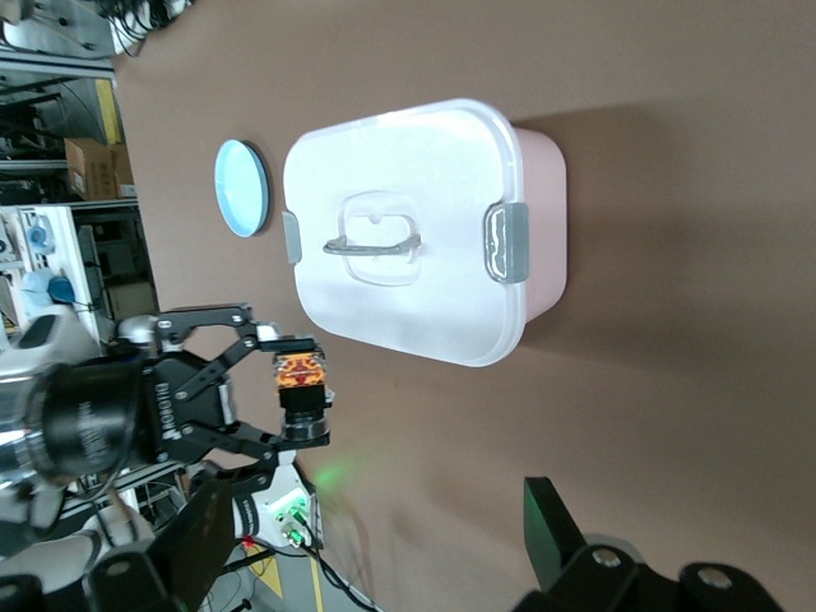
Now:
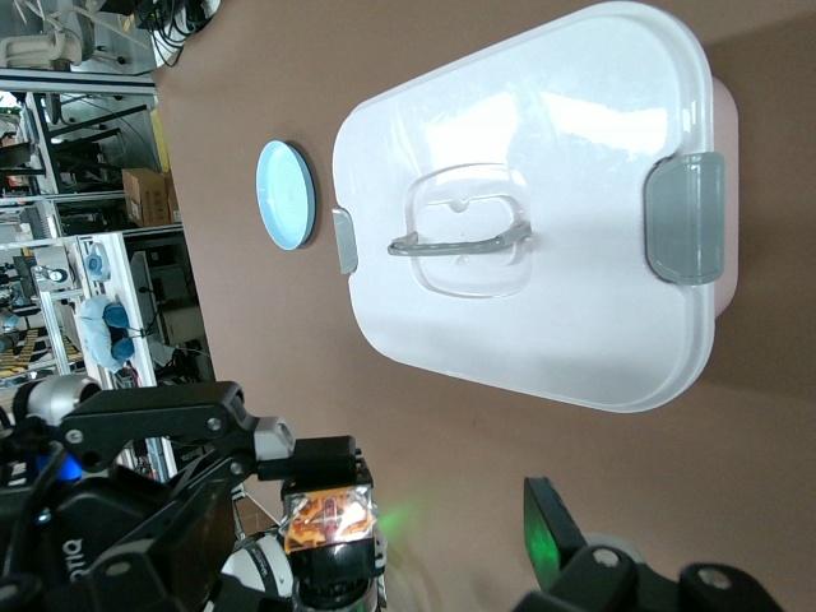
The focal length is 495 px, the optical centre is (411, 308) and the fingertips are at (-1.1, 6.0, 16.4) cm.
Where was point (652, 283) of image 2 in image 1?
[488, 281]
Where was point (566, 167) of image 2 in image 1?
[441, 201]
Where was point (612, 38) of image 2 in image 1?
[465, 123]
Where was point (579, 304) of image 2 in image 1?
[449, 293]
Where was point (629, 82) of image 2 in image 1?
[475, 153]
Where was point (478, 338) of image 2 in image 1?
[387, 315]
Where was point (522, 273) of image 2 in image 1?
[415, 270]
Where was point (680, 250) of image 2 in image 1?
[502, 261]
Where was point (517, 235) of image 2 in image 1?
[411, 243]
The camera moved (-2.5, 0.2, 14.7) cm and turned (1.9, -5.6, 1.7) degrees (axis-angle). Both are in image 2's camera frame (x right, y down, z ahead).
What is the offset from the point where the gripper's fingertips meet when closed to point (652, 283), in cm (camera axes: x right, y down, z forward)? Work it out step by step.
Match in image 1: (488, 281)
Lens distortion: small
Without the rotation = (488, 281) rotated by (-1.9, 5.6, -1.7) degrees = (538, 294)
Parallax in x = 538 - 652 = -114 px
Pixels from centre = 538 - 411 = 127 px
Depth = (focal length * move right - pixels from centre * move ahead) / parallax = (495 * (-2.5) - 127 * 14.7) / (-114) = (-1237.5 - 1866.9) / (-114) = -3104.4 / (-114) = 27.2 cm
Right of the camera = (x - centre x) * depth / focal length = (652 - 411) * 27.2 / 495 = 13.2 cm
Down from the camera = (y - centre y) * depth / focal length = (283 - 308) * 27.2 / 495 = -1.4 cm
From the fingertips = (right, down, depth) - fingertips = (13.2, -1.4, 27.2) - (-1.1, 6.0, 16.4) = (14.3, -7.4, 10.8) cm
Is that point where the fingertips would close? no
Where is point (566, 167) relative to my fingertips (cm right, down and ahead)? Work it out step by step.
Match in image 1: (441, 201)
Lens distortion: small
Without the rotation = (441, 201) rotated by (-1.9, 5.6, -1.7) degrees = (487, 215)
Parallax in x = 487 - 566 = -79 px
Pixels from centre = 487 - 411 = 76 px
Depth = (focal length * move right - pixels from centre * move ahead) / parallax = (495 * (-2.5) - 76 * 14.7) / (-79) = (-1237.5 - 1117.2) / (-79) = -2354.7 / (-79) = 29.8 cm
Right of the camera = (x - centre x) * depth / focal length = (566 - 411) * 29.8 / 495 = 9.3 cm
Down from the camera = (y - centre y) * depth / focal length = (167 - 308) * 29.8 / 495 = -8.5 cm
From the fingertips = (right, down, depth) - fingertips = (9.3, -8.5, 29.8) - (-1.1, 6.0, 16.4) = (10.4, -14.5, 13.4) cm
Is that point where the fingertips would close? no
